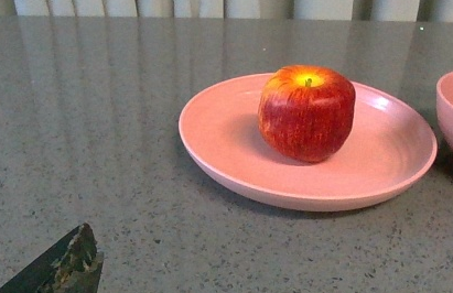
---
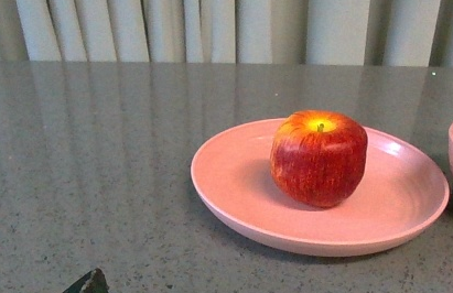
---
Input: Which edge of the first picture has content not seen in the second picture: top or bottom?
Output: bottom
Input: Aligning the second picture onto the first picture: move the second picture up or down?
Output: up
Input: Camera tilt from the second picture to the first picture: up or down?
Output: down
